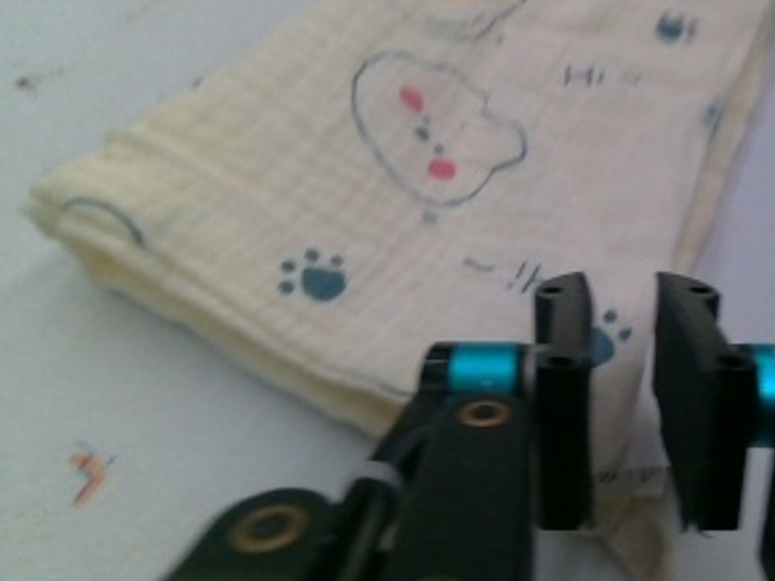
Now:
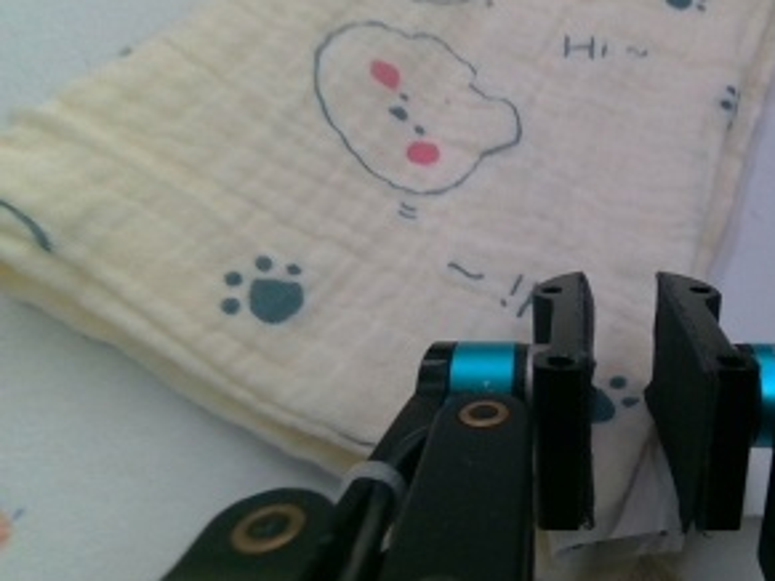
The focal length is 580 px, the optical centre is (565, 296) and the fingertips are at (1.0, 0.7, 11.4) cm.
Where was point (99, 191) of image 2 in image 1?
[180, 196]
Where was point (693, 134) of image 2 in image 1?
[678, 149]
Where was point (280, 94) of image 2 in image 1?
[324, 115]
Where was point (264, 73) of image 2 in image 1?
[310, 97]
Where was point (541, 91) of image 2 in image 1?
[545, 115]
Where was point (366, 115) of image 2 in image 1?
[395, 134]
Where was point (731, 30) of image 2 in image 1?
[714, 58]
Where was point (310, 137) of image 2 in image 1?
[348, 151]
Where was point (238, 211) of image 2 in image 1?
[290, 213]
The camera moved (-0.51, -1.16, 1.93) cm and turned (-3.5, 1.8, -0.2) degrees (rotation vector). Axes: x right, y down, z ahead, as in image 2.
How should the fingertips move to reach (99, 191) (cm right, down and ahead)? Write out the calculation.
In image 1: (180, 196)
Lens distortion: small
Corrected for the turn = (180, 196) rotated by (3.5, -1.8, 0.2) degrees = (148, 155)
Shift in x = 148 - 99 = 49 px
Pixels from centre = 148 - 565 = -417 px
Depth = (focal length · move right - pixels from centre · move ahead) / shift = (580 · (-0.51) - (-417) · 1.93) / 49 = (-295.8 - (-804.81)) / 49 = 509.01 / 49 = 10.4 cm
Right of the camera = (x - centre x) · depth / focal length = (99 - 565) · 10.4 / 580 = -8.4 cm
Down from the camera = (y - centre y) · depth / focal length = (191 - 296) · 10.4 / 580 = -1.9 cm
Offset = (right, down, depth) - fingertips = (-8.4, -1.9, 10.4) - (1.0, 0.7, 11.4) = (-9.4, -2.6, -1.0) cm
If I closed now, would that point be between the fingertips? no
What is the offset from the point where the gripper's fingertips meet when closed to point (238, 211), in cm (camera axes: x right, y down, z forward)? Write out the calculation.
In image 1: (290, 213)
Lens distortion: small
Corrected for the turn = (290, 213) rotated by (3.5, -1.8, 0.2) degrees = (265, 174)
Shift in y = 174 - 211 = -37 px
Pixels from centre = 174 - 296 = -122 px
Depth = (focal length · move down - pixels from centre · move ahead) / shift = (580 · (-1.16) - (-122) · 1.93) / (-37) = (-672.8 - (-235.46)) / (-37) = -437.34 / (-37) = 11.8 cm
Right of the camera = (x - centre x) · depth / focal length = (238 - 565) · 11.8 / 580 = -6.7 cm
Down from the camera = (y - centre y) · depth / focal length = (211 - 296) · 11.8 / 580 = -1.7 cm
Offset = (right, down, depth) - fingertips = (-6.7, -1.7, 11.8) - (1.0, 0.7, 11.4) = (-7.7, -2.4, 0.4) cm
If I closed now, would that point be between the fingertips? no
